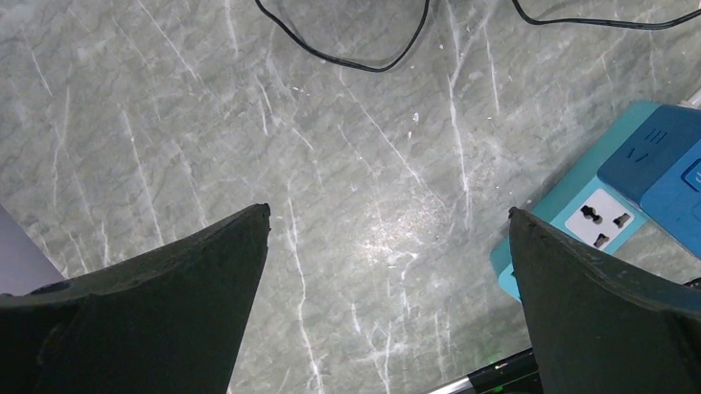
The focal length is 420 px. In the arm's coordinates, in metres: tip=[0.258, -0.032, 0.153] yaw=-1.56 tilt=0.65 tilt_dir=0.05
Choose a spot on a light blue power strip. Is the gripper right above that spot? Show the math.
Light blue power strip: pixel (579, 188)
Spot straight below the gripper: (402, 142)
Gap right in the image ≈ 0.116 m
Gap up in the image ≈ -0.023 m
Image right, in the arm's axes = (cos(yaw), sin(yaw)) = (cos(-1.56), sin(-1.56)) = (0.011, -1.000)
Image up, in the arm's axes = (-sin(yaw), cos(yaw)) = (1.000, 0.011)
Move = gap right * image right + gap up * image up = 0.116 * (0.011, -1.000) + (-0.023) * (1.000, 0.011) = (-0.022, -0.116) m
New position = tip + move = (0.258, -0.032) + (-0.022, -0.116) = (0.236, -0.148) m
Distance to move = sqrt((-0.022)^2 + (-0.116)^2) = 0.118 m
Lined up (within 0.02 m)? 0.118 >= 0.02, so no
